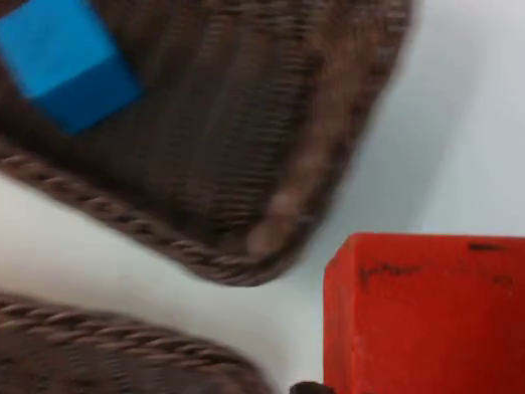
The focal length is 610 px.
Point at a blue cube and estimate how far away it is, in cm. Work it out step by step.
Pixel: (58, 50)
Opposite edges: (19, 88), (108, 34)
Apparent size = √((108 − 19)² + (88 − 34)²) = 104 px
Physical size ≈ 5.3 cm
Depth = focal length × physical size / apparent size = 610 × 5.3 / 104 = 31.1 cm
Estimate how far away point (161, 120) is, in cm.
35.5
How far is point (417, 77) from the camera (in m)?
0.365
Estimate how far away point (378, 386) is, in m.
0.089
